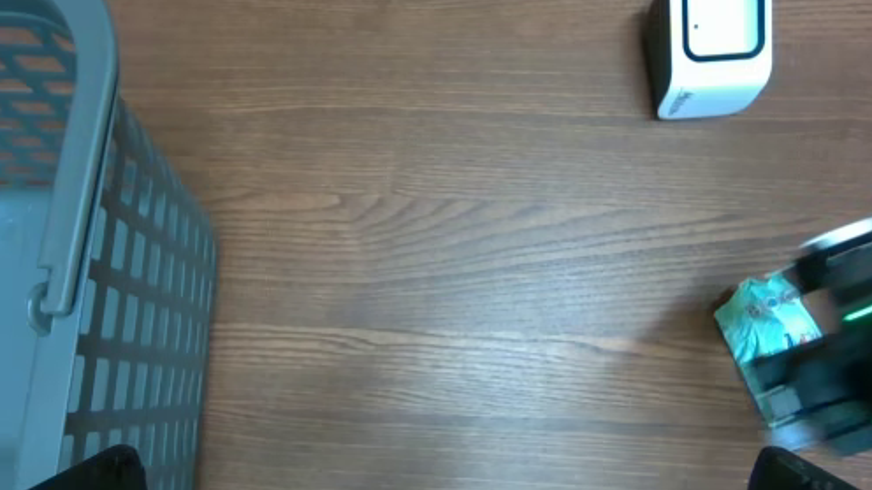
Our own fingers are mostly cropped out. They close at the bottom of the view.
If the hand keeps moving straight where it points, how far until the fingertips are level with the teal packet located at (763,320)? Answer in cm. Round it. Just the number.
25
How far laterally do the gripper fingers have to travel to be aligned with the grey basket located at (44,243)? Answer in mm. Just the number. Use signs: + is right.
-154
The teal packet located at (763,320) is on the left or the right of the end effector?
right
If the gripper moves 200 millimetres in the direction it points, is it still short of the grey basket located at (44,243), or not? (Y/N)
N
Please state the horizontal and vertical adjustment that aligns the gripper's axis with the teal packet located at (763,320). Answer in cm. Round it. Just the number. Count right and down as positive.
21, 12
